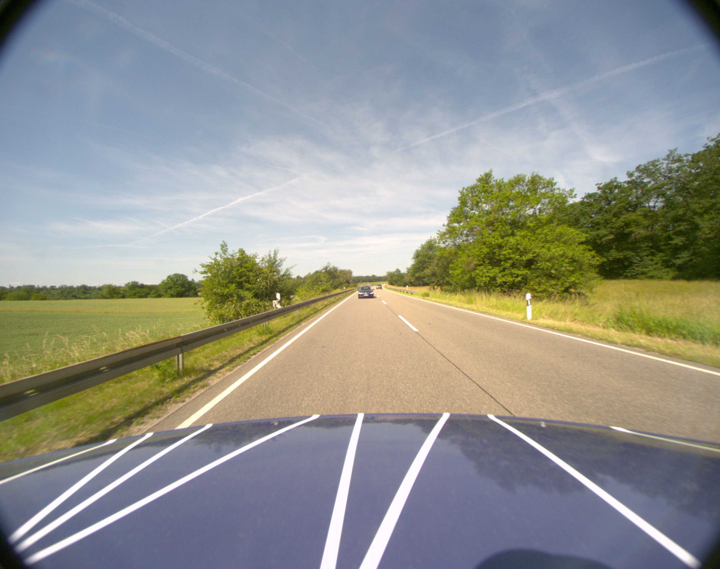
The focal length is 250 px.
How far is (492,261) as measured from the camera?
23.7 m

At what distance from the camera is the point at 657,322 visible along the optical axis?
7.02 meters

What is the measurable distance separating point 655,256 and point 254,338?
72334mm

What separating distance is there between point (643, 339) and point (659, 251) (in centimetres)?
6752

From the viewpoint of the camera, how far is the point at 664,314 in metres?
6.77

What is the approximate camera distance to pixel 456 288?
97.3 ft

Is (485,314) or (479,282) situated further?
(479,282)

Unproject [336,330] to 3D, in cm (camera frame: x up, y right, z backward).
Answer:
(-161, -92, -946)

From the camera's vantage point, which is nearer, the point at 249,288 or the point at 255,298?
the point at 249,288

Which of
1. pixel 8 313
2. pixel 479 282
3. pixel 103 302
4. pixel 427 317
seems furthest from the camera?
pixel 103 302

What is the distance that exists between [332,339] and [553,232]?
78.7 feet

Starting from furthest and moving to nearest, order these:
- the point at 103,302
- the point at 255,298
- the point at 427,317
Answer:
the point at 103,302
the point at 255,298
the point at 427,317

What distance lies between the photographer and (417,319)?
37.9 ft

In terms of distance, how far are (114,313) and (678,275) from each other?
3581 inches

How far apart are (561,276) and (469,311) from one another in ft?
47.8

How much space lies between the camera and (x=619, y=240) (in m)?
60.8

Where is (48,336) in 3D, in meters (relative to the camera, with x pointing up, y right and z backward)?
(-4.15, -26.22, -21.17)

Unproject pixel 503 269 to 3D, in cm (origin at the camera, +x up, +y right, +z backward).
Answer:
(162, 1254, -2231)

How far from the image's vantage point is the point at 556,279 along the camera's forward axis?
80.0 ft

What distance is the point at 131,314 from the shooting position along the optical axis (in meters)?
37.5

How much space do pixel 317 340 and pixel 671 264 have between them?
7202 cm

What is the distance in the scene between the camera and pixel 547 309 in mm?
11704

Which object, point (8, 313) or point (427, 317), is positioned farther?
point (8, 313)
